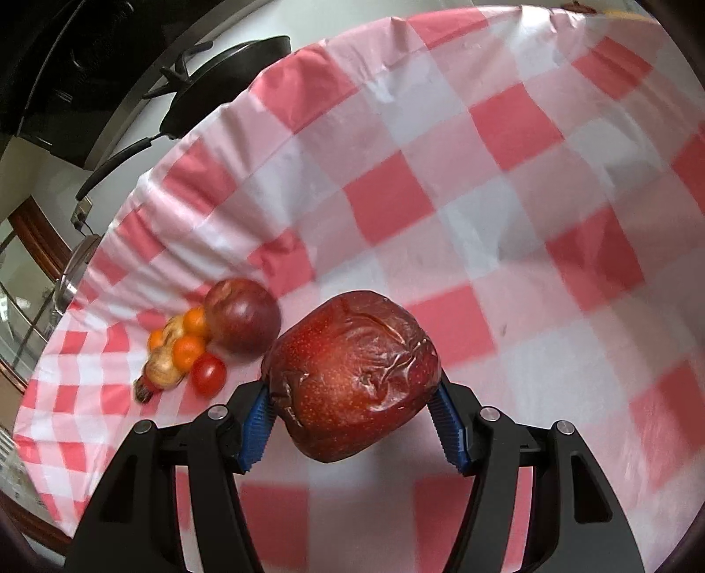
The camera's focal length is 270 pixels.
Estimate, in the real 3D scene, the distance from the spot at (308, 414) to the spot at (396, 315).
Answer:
45 mm
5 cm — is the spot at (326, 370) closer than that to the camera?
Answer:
no
